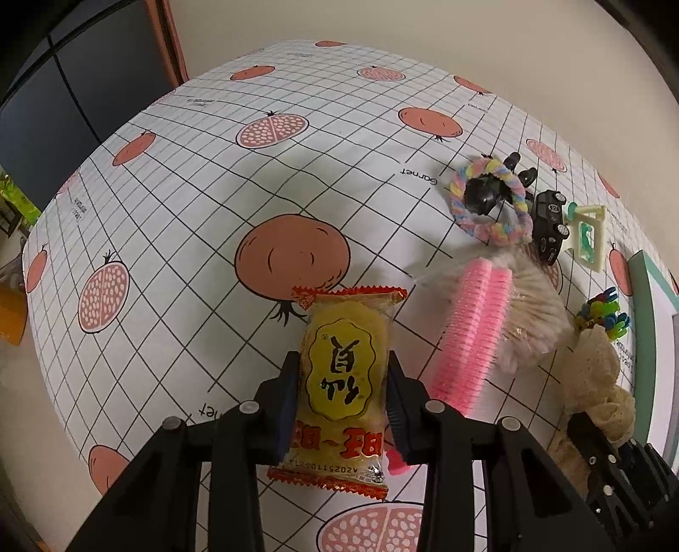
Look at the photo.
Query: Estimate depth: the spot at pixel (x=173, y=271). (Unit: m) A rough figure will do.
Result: 0.15 m
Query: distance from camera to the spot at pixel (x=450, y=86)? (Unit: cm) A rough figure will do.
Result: 27 cm
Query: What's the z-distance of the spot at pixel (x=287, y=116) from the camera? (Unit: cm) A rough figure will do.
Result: 22 cm
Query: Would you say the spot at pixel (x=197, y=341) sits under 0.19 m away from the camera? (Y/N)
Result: Y
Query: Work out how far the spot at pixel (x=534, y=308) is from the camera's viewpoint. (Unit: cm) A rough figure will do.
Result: 11 cm
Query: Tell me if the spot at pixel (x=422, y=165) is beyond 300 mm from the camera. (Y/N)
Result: N
